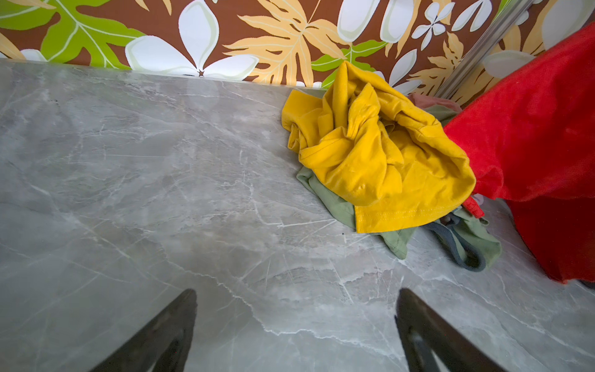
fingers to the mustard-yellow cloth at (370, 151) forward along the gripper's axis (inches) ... 6.0
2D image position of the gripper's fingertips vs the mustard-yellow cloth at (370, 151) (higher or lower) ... lower
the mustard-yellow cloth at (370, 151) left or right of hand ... right
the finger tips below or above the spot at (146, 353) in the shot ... above
